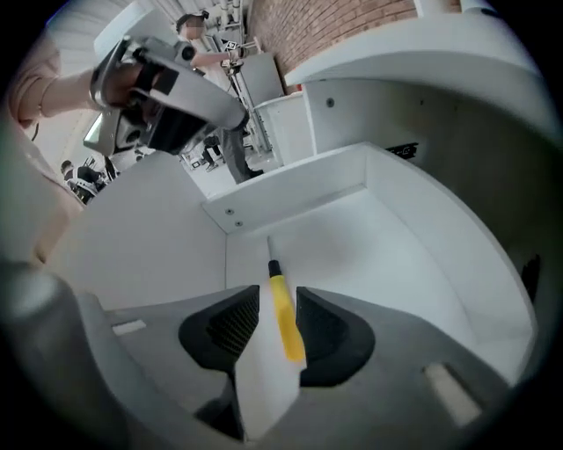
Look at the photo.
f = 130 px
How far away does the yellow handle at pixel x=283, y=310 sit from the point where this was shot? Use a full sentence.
Looking through the camera, the yellow handle at pixel x=283, y=310 is about 13.4 cm away.

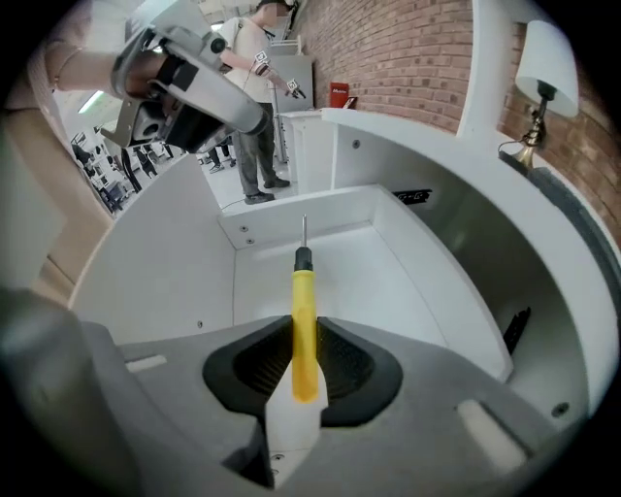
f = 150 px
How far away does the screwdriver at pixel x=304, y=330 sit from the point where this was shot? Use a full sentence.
Looking through the camera, the screwdriver at pixel x=304, y=330 is about 10.3 cm away.

